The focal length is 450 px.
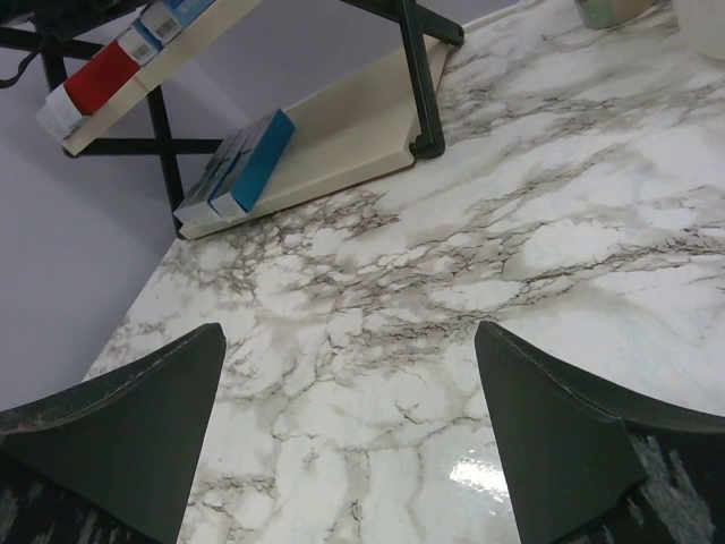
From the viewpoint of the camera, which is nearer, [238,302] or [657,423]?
[657,423]

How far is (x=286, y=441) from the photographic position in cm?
36.5

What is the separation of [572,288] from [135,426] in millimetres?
270

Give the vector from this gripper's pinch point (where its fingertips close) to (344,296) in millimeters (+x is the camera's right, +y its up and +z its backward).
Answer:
(-14, -1, -279)

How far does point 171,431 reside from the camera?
11.0 cm

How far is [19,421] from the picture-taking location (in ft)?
0.24

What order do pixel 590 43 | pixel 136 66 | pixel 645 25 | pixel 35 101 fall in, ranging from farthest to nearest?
pixel 35 101 > pixel 136 66 > pixel 590 43 > pixel 645 25

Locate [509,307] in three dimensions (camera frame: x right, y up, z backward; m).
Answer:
(0.100, -0.023, -0.310)

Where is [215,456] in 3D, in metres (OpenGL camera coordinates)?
(-0.138, -0.168, -0.408)

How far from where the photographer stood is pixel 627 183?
310mm

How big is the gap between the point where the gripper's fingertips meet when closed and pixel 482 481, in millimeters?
162

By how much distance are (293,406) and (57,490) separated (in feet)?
1.06

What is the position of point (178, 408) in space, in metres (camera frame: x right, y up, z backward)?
(-0.048, -0.034, -0.113)

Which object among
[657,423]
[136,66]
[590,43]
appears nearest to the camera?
[657,423]

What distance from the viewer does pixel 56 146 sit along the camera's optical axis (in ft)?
2.37

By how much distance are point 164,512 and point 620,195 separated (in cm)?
32.4

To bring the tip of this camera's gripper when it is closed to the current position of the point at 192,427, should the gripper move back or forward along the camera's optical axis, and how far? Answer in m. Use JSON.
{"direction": "back", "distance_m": 0.028}

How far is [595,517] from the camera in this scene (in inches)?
2.85

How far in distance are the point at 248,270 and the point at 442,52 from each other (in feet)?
1.24

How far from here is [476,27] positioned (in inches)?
23.36

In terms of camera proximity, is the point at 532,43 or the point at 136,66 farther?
the point at 136,66

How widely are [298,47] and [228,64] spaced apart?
0.18 m

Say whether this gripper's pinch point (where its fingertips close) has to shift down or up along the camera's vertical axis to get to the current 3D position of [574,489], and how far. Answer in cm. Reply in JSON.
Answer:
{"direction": "down", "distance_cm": 1.9}

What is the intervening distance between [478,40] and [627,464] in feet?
2.00

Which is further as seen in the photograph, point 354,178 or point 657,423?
point 354,178

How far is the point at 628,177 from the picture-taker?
313 mm

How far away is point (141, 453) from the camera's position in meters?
0.10
